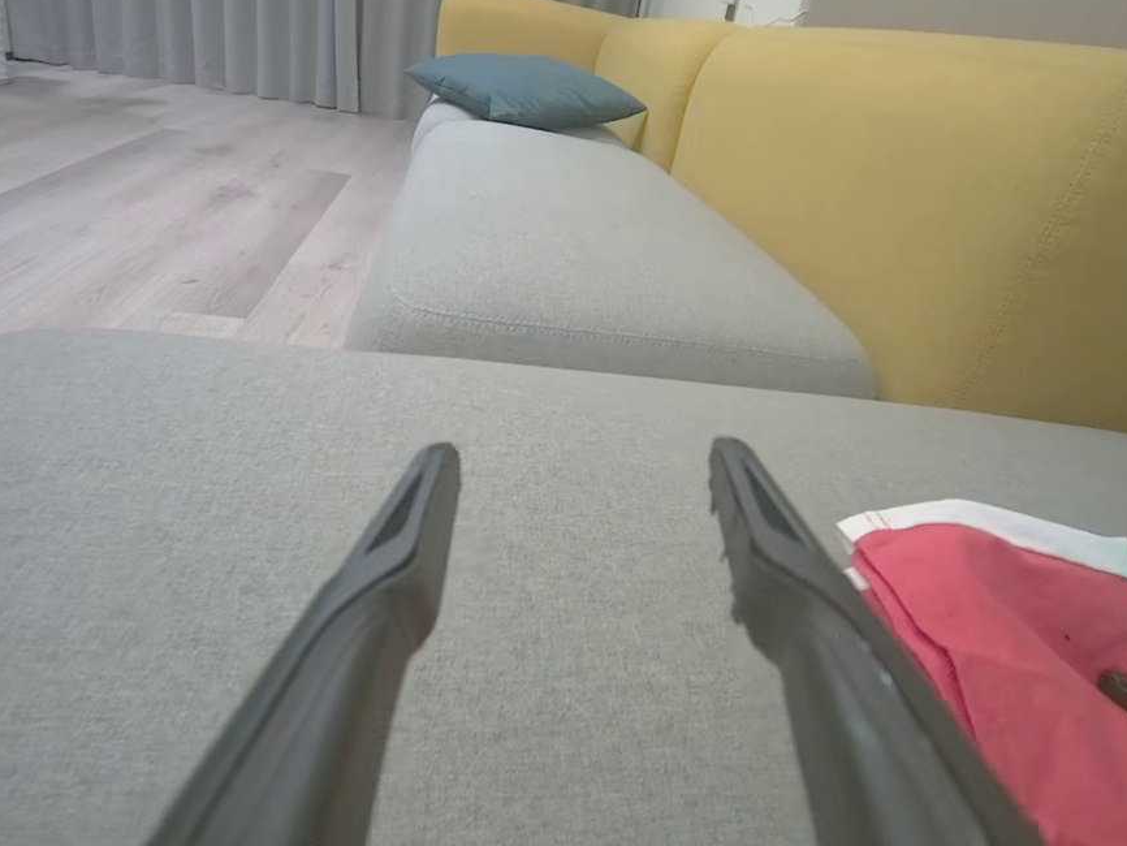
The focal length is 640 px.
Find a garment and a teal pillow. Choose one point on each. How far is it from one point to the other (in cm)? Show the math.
Garment: pixel (1005, 594), depth: about 24.1 cm
Teal pillow: pixel (513, 89), depth: about 153.9 cm
Gap in the image plane: about 90.5 cm
Depth gap = 153.9 - 24.1 = 129.8 cm
Total distance = sqrt(gap in the image plane^2 + depth gap^2) = sqrt(90.5^2 + 129.8^2) = 158.2 cm
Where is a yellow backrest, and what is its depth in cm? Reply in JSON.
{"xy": [1017, 197], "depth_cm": 59.6}
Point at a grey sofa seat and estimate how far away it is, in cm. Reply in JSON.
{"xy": [56, 522], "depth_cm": 24.3}
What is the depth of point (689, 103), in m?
1.56
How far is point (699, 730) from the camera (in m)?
0.21
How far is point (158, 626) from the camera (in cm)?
21.1
